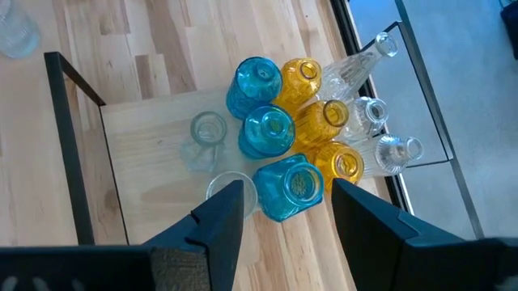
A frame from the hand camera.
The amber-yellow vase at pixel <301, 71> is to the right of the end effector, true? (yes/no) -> Yes.
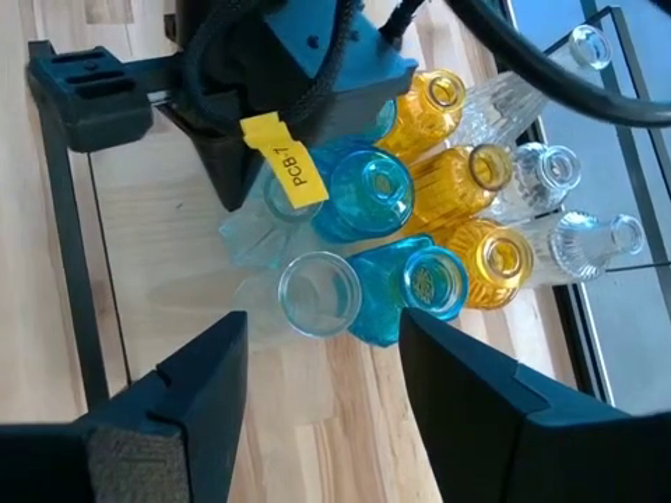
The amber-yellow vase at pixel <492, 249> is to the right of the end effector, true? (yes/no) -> Yes.
